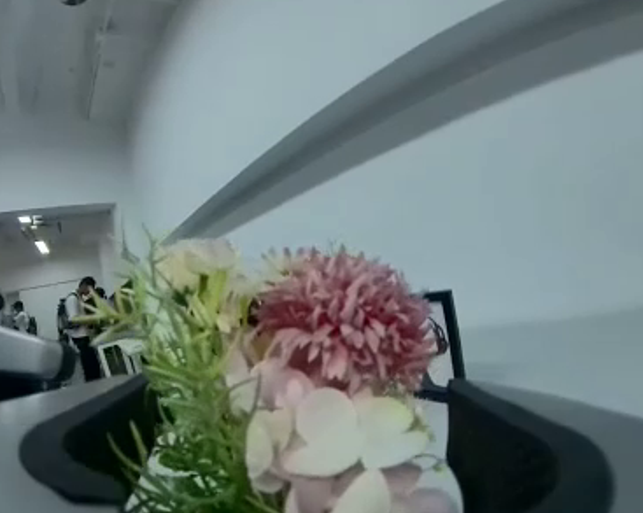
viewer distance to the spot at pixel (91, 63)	149 centimeters
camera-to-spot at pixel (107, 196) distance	210 centimeters
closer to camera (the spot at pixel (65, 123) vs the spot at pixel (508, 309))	the spot at pixel (508, 309)
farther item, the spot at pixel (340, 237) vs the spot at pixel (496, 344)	the spot at pixel (340, 237)
